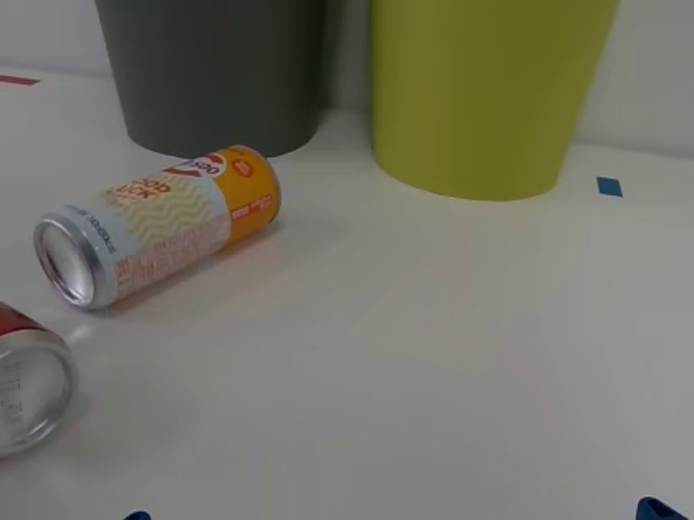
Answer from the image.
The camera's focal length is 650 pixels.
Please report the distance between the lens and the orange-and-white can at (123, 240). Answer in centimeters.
31.3 cm
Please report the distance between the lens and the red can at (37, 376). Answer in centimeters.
24.4 cm
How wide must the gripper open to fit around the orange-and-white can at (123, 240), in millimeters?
52 mm
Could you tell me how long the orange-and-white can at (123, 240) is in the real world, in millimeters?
138 mm
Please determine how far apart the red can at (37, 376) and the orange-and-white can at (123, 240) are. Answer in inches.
3.7 in
